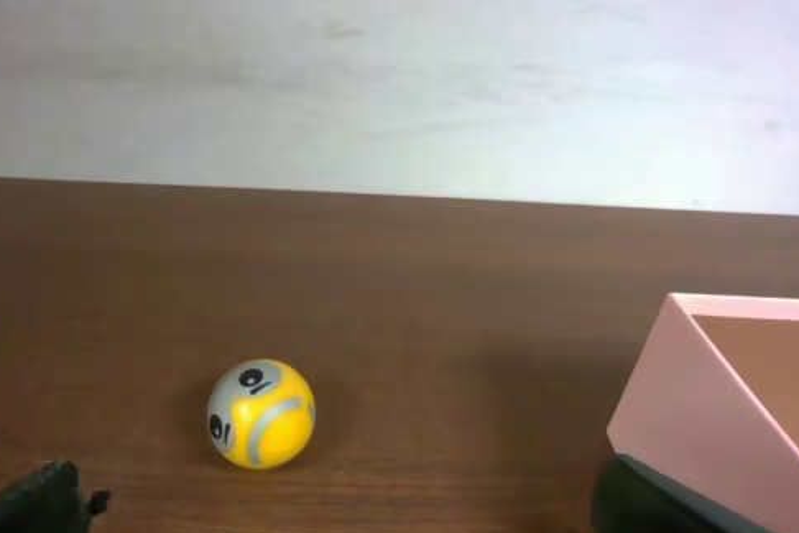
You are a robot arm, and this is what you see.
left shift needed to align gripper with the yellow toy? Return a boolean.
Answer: true
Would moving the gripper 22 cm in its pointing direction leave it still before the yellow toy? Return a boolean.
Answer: false
